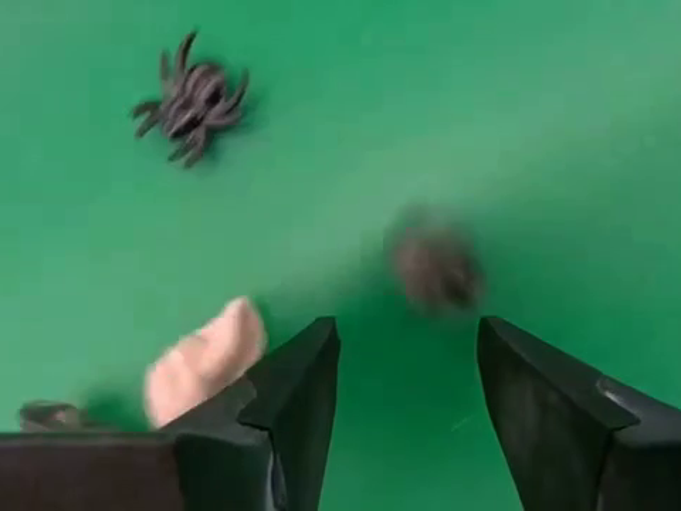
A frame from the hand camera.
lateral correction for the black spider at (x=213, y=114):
Left.
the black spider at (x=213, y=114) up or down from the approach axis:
Up.
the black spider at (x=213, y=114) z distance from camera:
11.9 centimeters.
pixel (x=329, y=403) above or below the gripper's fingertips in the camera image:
Below.
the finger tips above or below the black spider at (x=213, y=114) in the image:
Below.
